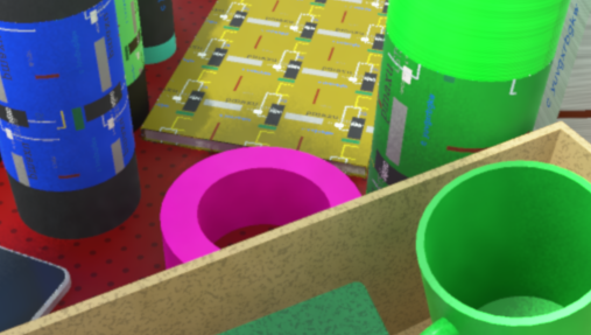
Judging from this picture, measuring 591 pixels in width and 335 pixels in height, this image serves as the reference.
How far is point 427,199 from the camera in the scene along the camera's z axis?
0.383 meters

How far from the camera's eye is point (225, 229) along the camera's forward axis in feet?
1.664

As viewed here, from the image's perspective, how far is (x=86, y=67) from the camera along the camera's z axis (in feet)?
1.426

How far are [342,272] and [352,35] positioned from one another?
33.4 centimetres

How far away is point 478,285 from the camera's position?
0.380m

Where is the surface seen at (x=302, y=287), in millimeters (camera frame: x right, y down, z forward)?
(3, 56, 374)

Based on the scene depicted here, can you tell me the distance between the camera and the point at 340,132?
575 millimetres

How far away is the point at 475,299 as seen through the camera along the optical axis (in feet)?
1.269

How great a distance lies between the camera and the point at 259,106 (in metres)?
0.595

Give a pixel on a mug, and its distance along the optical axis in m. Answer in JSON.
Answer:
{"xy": [518, 270], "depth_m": 0.376}

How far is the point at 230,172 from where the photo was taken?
19.00 inches

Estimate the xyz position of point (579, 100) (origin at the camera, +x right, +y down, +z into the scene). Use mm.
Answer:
(179, -42, 494)

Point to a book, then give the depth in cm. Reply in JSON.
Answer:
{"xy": [279, 75], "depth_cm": 62.6}
